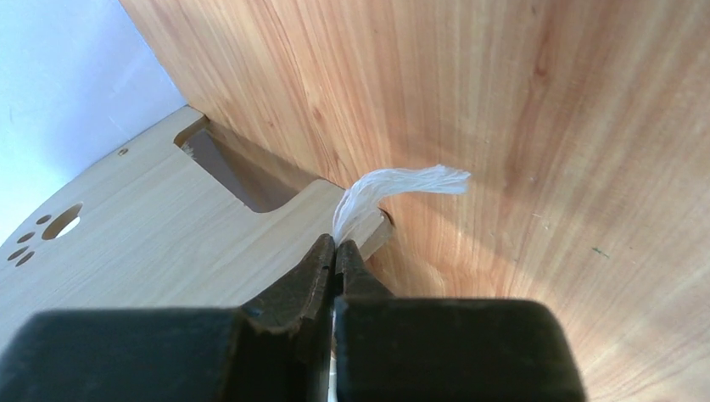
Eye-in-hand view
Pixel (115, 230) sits 12.0 in from the camera.
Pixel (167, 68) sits 16.3 in from the camera.
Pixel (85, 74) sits 15.3 in from the camera.
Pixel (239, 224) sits 10.0 in from the camera.
